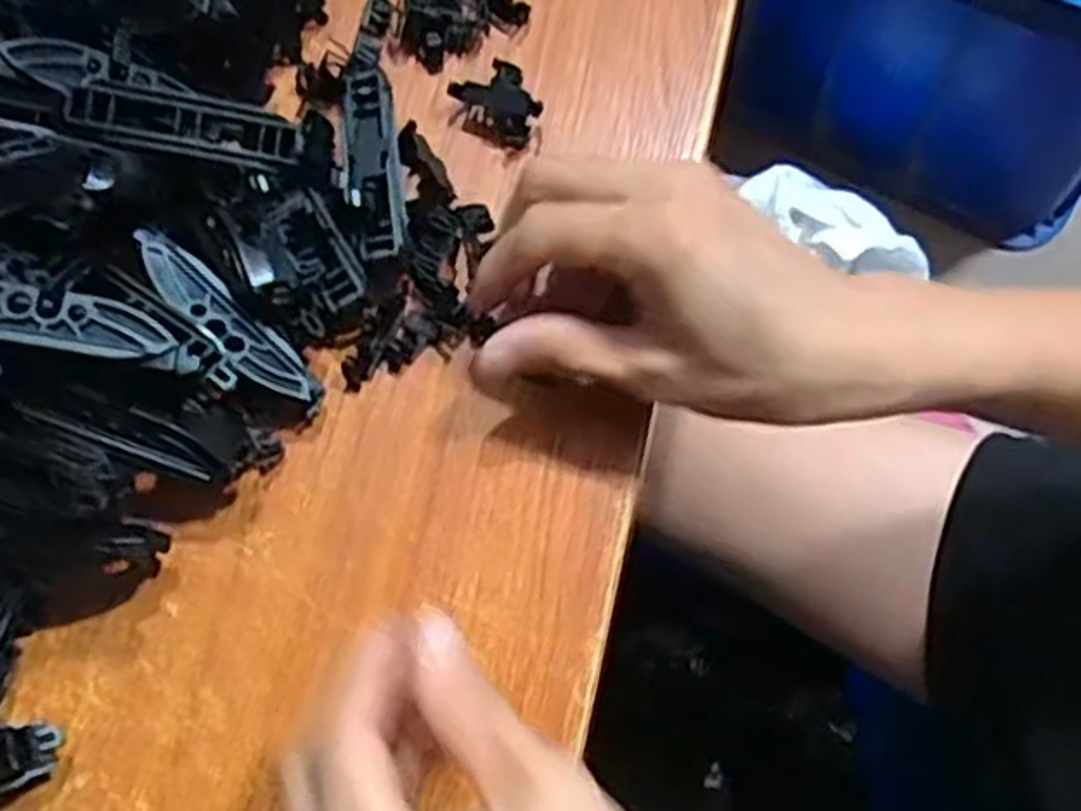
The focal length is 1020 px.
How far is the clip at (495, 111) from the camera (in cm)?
36.8
